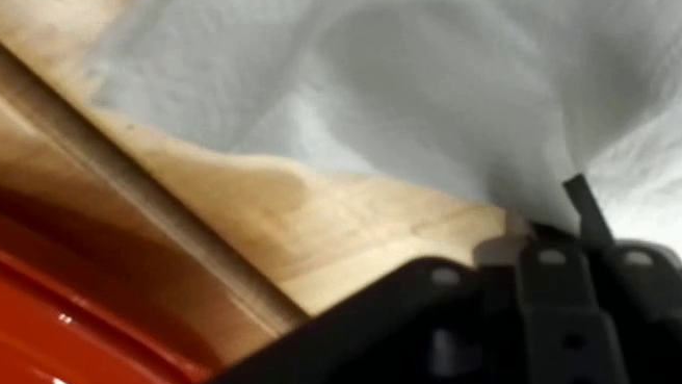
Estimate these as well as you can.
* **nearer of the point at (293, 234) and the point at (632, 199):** point at (632, 199)
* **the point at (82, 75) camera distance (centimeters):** 16.3
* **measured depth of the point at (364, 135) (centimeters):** 14.9
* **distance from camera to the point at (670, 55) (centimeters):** 13.1
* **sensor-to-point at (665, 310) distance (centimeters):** 10.5
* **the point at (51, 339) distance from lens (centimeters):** 18.6
